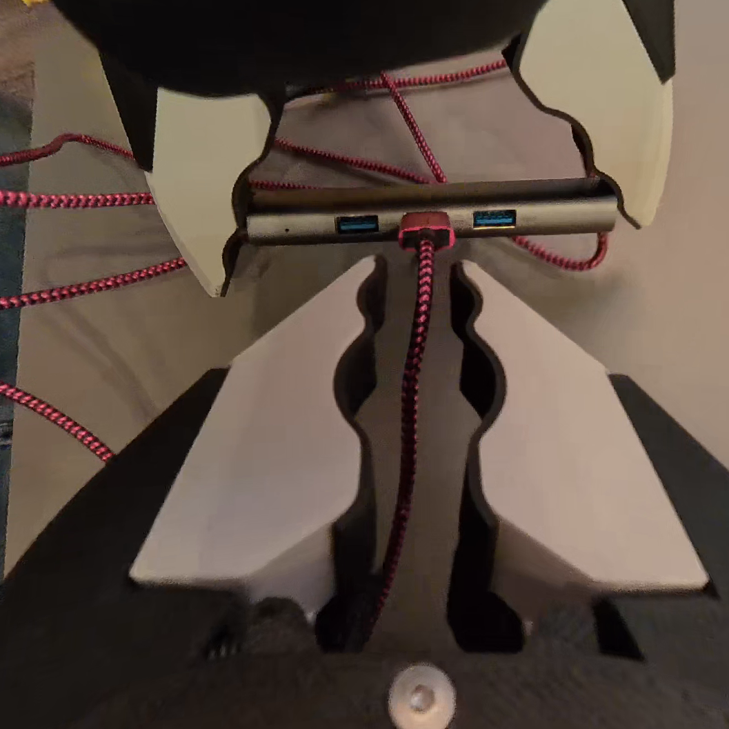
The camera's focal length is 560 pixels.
Prompt: Is it the spot at (256, 681) or the spot at (89, 424) that's closer to the camera?
Response: spot at (256, 681)

Prompt: Is it the spot at (456, 637) or the spot at (35, 173) that's closer to the camera?
Response: spot at (456, 637)

Prompt: Is it the spot at (615, 197) or the spot at (381, 397) that's closer to the camera?
Response: spot at (615, 197)

Prompt: How far does the spot at (594, 264) lie from the point of view of this shot (inches)? No need to be exact.
Response: 7

Prompt: How far is the spot at (381, 397) located from the spot at (256, 681) (inches)? No need to be exact.
Response: 5

